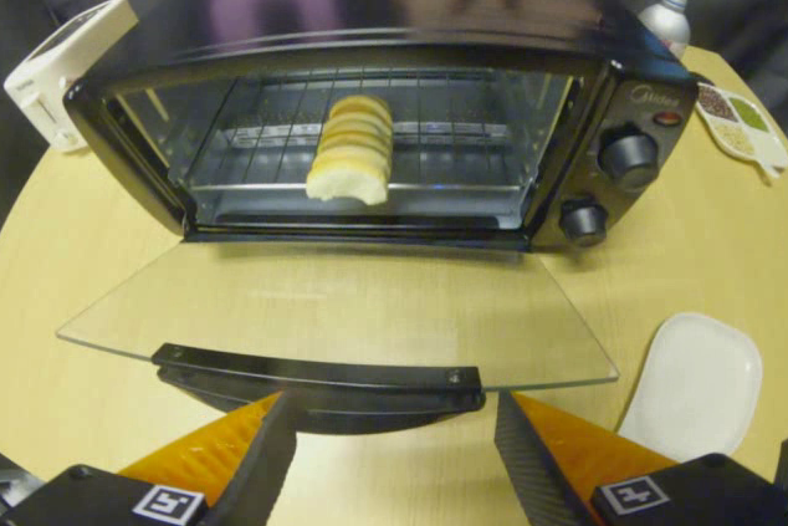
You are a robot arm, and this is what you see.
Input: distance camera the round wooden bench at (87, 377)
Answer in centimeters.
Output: approximately 26 centimeters
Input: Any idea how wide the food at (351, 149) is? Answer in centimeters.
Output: approximately 5 centimeters
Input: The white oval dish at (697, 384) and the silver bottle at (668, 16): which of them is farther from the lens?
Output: the silver bottle
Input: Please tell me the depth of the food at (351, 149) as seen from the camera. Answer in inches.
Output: approximately 9 inches
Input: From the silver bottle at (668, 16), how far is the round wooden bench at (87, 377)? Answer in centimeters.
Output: approximately 68 centimeters
